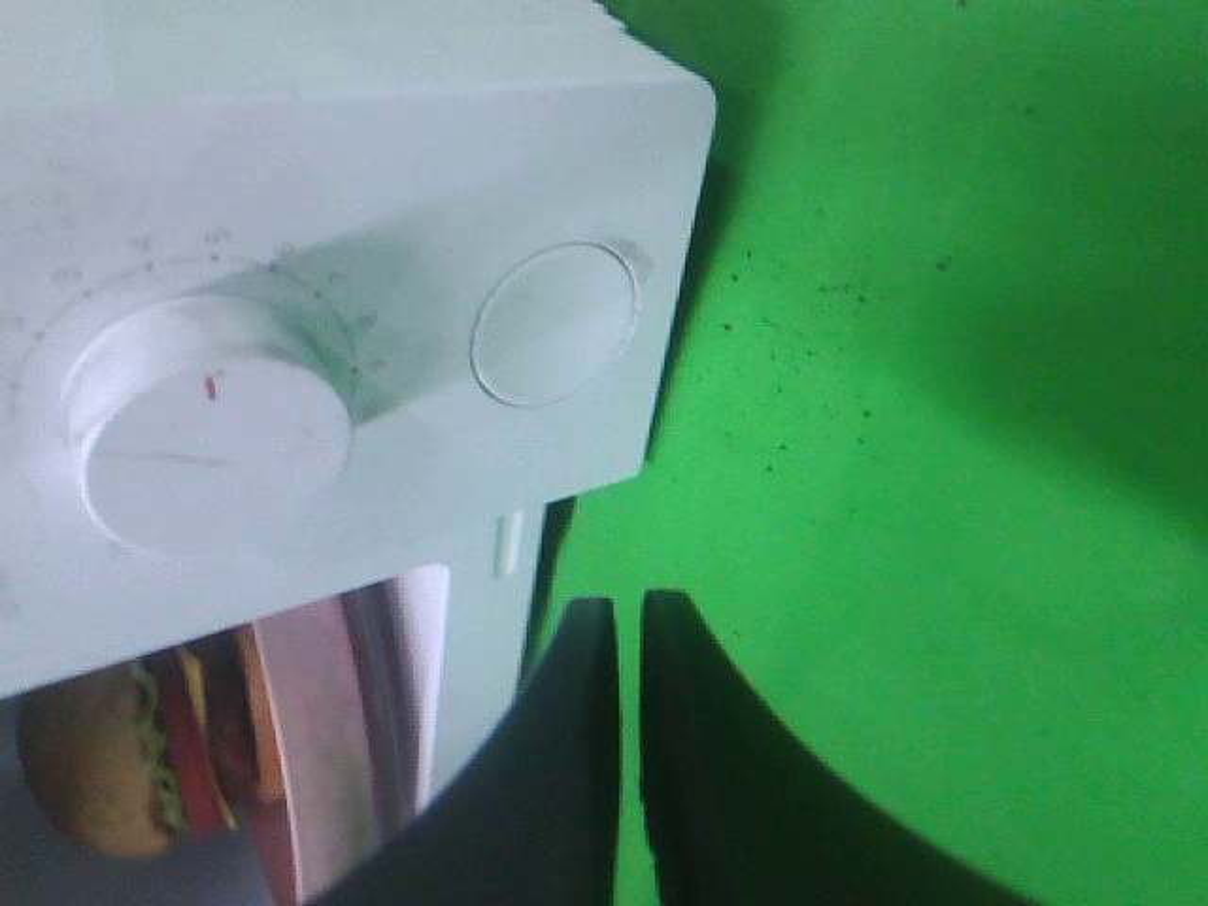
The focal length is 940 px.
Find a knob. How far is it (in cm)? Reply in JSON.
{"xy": [208, 425], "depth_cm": 12.8}
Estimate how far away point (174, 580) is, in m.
0.160
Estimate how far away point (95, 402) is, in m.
0.123
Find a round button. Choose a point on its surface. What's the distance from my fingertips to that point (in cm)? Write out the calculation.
Where the fingertips would meet: pixel (606, 664), depth: about 12.0 cm
Round button: pixel (552, 327), depth: about 16.9 cm
Forward = object depth - fingertip depth = 16.9 - 12.0 = 4.9 cm
Right of the fingertips: about -1.0 cm
Down from the fingertips: about -4.8 cm
Distance = sqrt(forward^2 + right^2 + down^2) = sqrt(4.9^2 + (-1.0)^2 + (-4.8)^2) = 6.9 cm
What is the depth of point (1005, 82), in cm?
13.9
